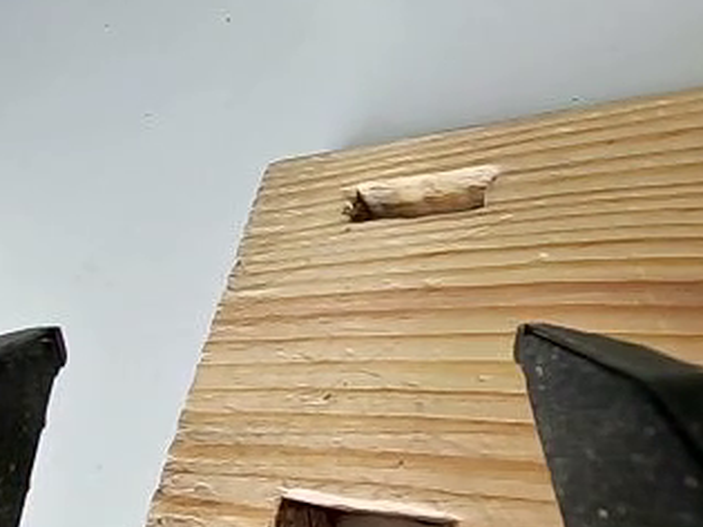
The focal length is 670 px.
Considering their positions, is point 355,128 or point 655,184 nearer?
point 655,184

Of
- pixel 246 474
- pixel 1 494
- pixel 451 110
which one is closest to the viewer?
pixel 1 494

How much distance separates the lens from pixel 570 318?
0.490 feet

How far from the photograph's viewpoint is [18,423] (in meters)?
0.08

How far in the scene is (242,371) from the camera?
16.5 centimetres

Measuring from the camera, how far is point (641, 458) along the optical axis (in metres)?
0.07

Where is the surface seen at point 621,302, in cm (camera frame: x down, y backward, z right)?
(0.8, -14.9, 5.5)

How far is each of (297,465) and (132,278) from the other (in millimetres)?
126

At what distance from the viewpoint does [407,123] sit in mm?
244

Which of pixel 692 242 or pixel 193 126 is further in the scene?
pixel 193 126

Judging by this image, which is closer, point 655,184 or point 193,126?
point 655,184

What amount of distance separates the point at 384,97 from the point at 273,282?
0.10m

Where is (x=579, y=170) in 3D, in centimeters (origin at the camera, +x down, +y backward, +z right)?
(-2.2, -17.5, 5.5)

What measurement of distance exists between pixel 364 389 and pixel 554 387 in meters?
0.07

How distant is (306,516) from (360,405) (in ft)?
0.09

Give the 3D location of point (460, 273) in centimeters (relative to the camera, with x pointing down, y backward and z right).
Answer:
(0.3, -16.5, 2.6)

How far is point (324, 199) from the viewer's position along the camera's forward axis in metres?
0.20

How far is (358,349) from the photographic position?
0.523 feet

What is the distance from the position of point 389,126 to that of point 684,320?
130mm

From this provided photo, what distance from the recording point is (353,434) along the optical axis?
14.5 centimetres

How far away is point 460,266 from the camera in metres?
0.17

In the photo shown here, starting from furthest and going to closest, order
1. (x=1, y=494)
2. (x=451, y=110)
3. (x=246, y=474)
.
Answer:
(x=451, y=110) → (x=246, y=474) → (x=1, y=494)

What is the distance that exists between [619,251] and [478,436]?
53mm
